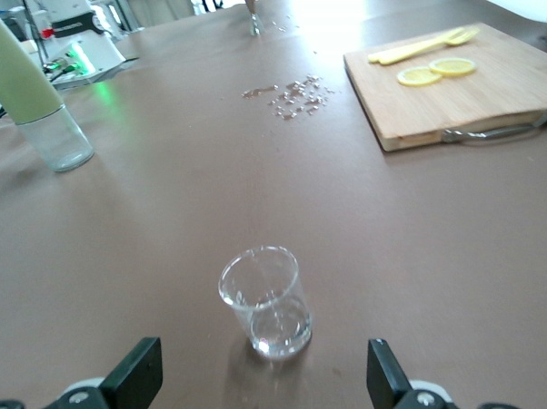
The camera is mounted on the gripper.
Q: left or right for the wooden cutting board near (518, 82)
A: Right.
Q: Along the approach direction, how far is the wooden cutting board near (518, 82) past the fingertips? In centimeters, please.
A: 26.2 centimeters.
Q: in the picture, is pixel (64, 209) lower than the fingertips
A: No.
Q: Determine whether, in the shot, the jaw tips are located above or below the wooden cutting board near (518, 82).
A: Below.
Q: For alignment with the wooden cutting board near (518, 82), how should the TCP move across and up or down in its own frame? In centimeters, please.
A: Right: 27.7 centimeters, up: 19.0 centimeters.
